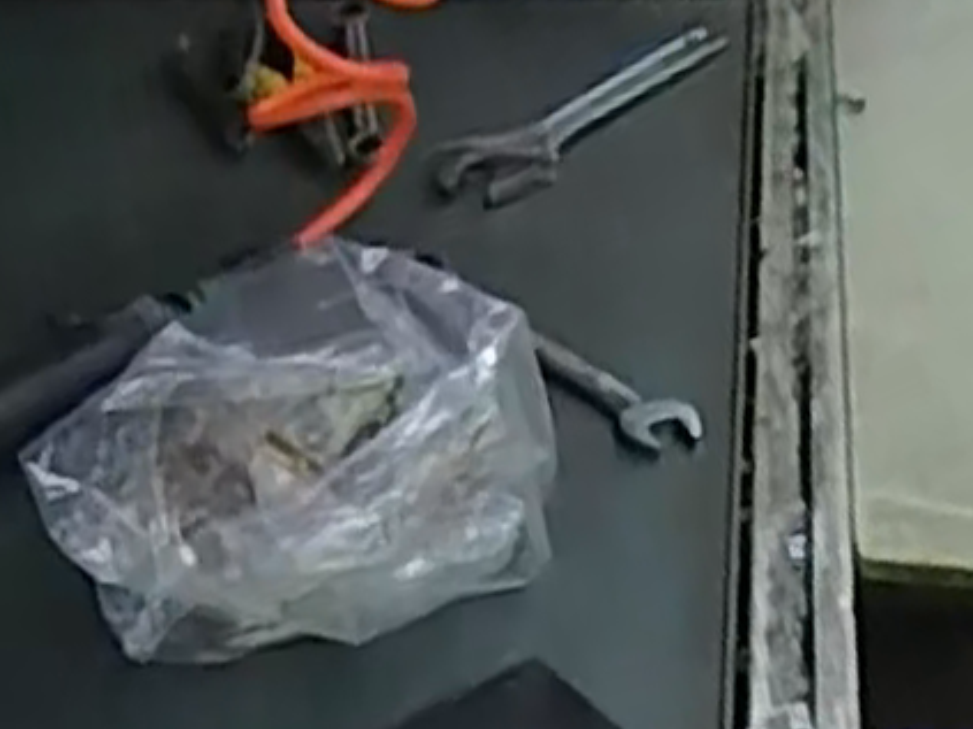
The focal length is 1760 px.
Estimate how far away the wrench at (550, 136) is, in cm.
99.3
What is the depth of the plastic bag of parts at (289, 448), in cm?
70.5
